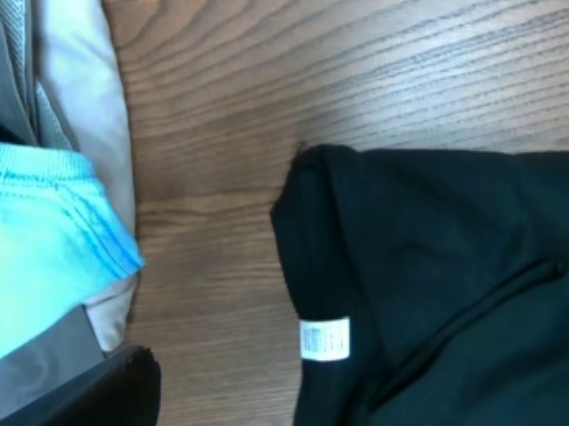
So how far is the shirt at pixel (x=507, y=285) from pixel (x=555, y=67)? Answer in cm. No need to be exact. Return JSON.
Answer: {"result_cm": 14}
how far away is the shirt at pixel (x=507, y=285) from the camera in this shot
Answer in cm. No need to be exact. Return JSON.
Answer: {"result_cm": 32}
Give me the depth of pixel (x=163, y=184). Answer in cm. No need to be exact. Return JSON.
Answer: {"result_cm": 36}
